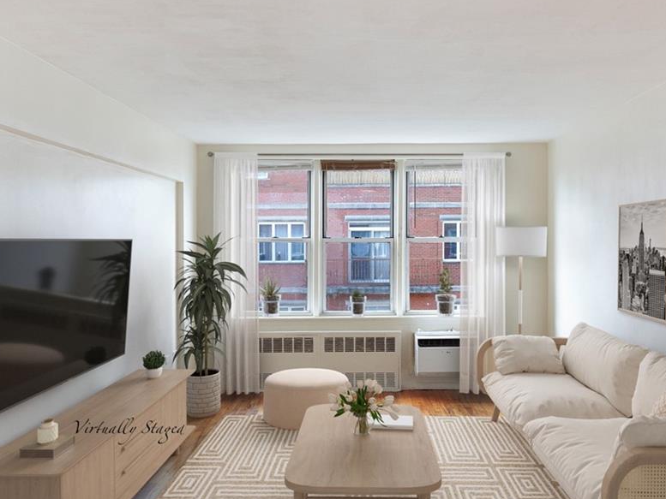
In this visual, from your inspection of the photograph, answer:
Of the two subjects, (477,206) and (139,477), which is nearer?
(139,477)

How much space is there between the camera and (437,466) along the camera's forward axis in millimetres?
2870

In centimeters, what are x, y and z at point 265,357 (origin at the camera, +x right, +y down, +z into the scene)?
(-70, 112, 577)

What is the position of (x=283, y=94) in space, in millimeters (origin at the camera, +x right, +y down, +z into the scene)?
(-334, -1052, 3791)

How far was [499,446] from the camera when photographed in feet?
13.6

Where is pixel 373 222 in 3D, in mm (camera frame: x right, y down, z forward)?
(439, -295, 5984)

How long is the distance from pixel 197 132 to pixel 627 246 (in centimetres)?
373

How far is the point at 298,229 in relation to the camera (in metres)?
6.01

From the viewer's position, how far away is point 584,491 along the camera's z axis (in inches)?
99.8

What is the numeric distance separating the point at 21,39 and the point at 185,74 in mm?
854

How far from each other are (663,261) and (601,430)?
3.84 feet

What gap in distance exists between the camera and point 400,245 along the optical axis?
5904 millimetres

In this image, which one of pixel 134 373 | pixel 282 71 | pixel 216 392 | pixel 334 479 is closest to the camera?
pixel 334 479

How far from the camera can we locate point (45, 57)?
3.04 metres

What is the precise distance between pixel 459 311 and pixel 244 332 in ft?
7.30

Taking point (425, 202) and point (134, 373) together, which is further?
point (425, 202)

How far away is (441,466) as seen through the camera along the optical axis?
12.5ft

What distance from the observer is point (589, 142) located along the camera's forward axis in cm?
459

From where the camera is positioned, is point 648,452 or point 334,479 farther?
point 334,479

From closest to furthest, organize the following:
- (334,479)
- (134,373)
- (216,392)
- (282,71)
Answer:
1. (334,479)
2. (282,71)
3. (134,373)
4. (216,392)

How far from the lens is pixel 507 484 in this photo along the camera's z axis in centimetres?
349

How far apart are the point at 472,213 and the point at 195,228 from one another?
2866 mm

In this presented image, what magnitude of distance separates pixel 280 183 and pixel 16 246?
11.3 feet
